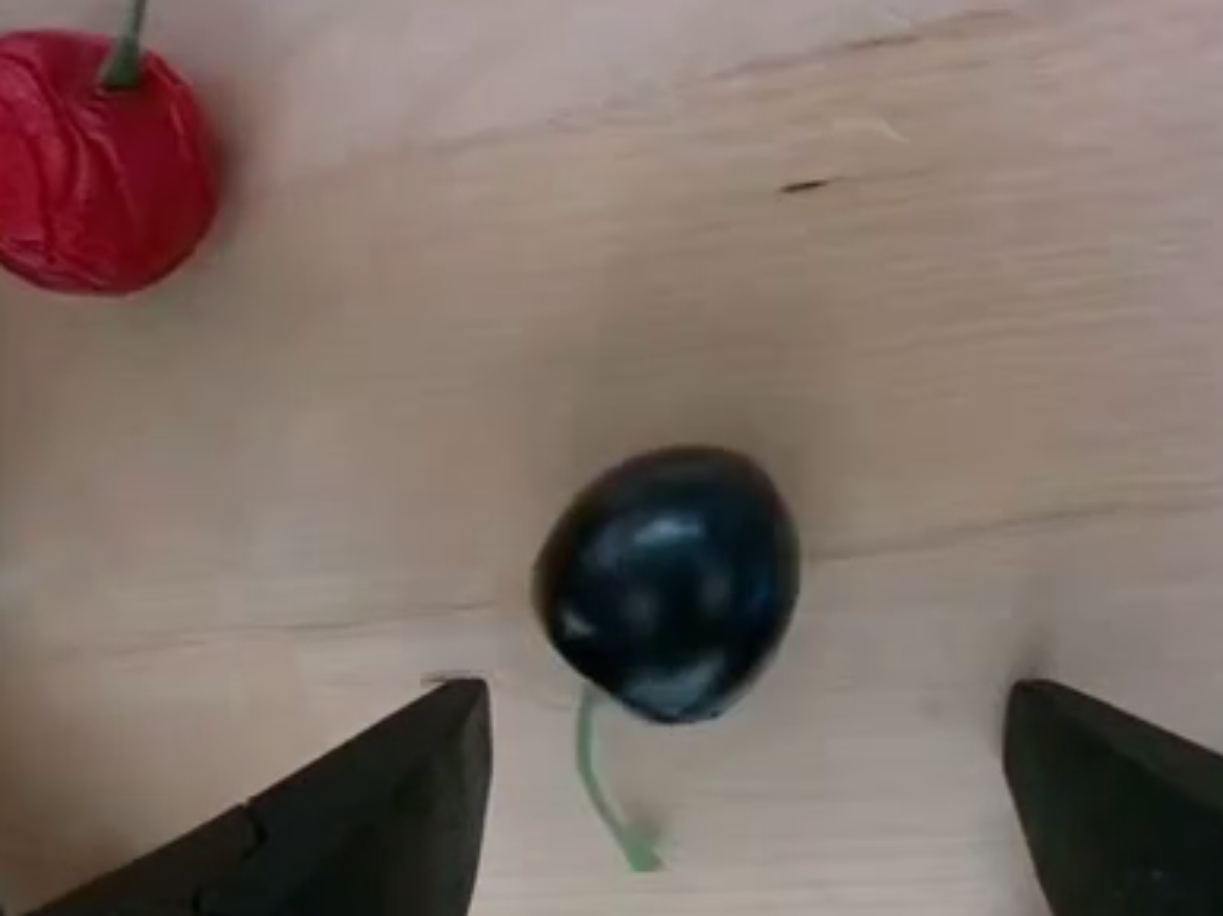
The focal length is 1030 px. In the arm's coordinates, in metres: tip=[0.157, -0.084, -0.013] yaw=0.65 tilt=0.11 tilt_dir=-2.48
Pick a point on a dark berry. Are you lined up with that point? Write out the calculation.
Dark berry: pixel (671, 582)
Spot straight below the gripper: (727, 694)
Offset right in the picture ≈ -0.006 m
Offset up in the picture ≈ 0.021 m
Picture right, in the arm's axes = (cos(yaw), sin(yaw)) = (cos(0.65), sin(0.65)) = (0.796, 0.605)
Picture up, in the arm's axes = (-sin(yaw), cos(yaw)) = (-0.605, 0.796)
Move = offset right × picture right + offset up × picture up = -0.006 × (0.796, 0.605) + 0.021 × (-0.605, 0.796) = (-0.017, 0.013) m
New position = tip + move = (0.157, -0.084) + (-0.017, 0.013) = (0.140, -0.071) m
Length of the move = √((-0.017)² + 0.013²) = 0.021 m
Lined up (within 0.02 m)? 0.021 ≥ 0.02, so no
